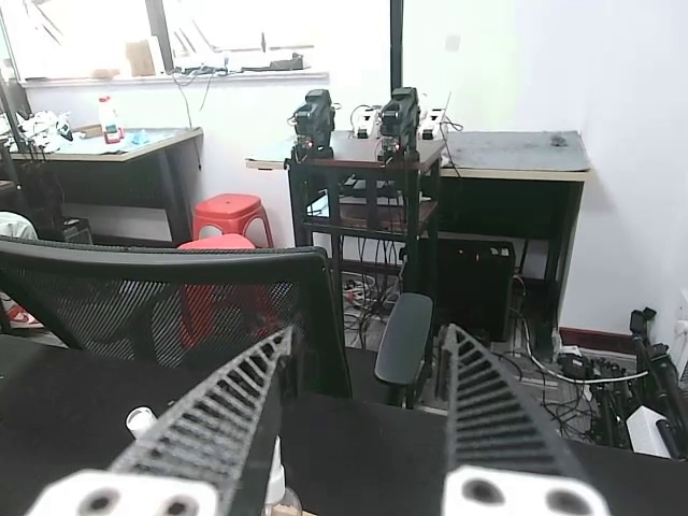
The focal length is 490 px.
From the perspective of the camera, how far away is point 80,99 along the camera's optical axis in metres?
2.35

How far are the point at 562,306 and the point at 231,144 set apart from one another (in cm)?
149.3

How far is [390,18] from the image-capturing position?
1.30m

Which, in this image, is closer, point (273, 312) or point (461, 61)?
point (273, 312)

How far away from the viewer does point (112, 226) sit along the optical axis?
2.47 metres

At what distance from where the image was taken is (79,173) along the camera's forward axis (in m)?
2.37

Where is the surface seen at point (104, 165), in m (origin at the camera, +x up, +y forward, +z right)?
(0.409, 2.294, -1.092)

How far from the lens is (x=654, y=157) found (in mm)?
1463

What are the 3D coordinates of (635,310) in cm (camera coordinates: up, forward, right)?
(-19.5, 163.2, 100.0)

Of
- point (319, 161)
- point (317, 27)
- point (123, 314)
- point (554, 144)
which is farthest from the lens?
point (317, 27)

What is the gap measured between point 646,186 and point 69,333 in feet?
5.22

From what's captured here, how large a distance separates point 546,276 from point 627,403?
58.9 cm

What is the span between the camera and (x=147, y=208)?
233.5 centimetres

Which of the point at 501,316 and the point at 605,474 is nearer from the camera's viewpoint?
the point at 605,474

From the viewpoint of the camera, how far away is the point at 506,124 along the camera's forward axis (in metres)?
1.64

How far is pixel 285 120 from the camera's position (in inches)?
78.63

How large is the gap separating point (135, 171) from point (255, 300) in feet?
6.51
